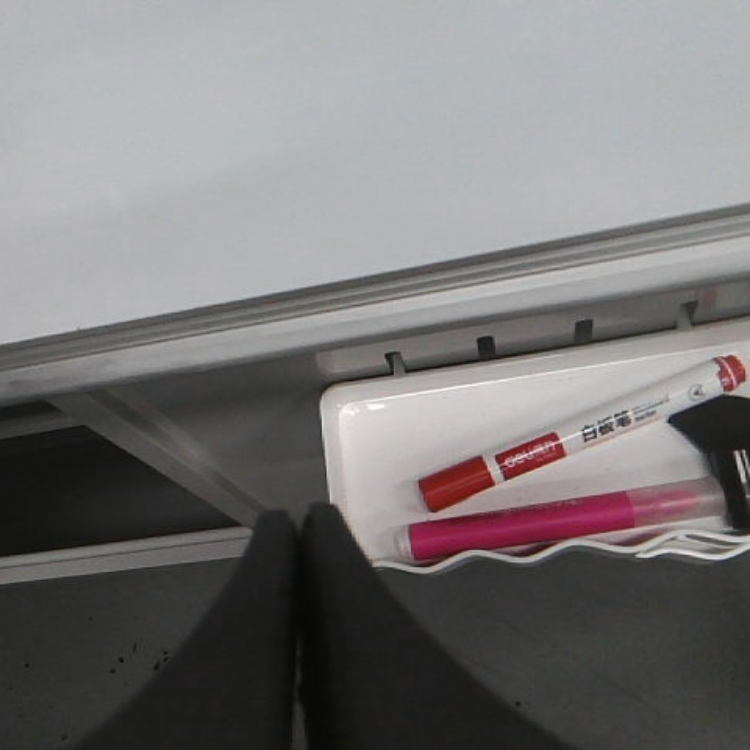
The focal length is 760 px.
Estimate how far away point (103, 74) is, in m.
0.19
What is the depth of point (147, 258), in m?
0.22
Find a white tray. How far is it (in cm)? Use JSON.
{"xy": [399, 428], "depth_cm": 35.4}
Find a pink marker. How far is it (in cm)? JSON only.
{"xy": [649, 507], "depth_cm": 31.5}
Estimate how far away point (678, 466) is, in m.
0.32
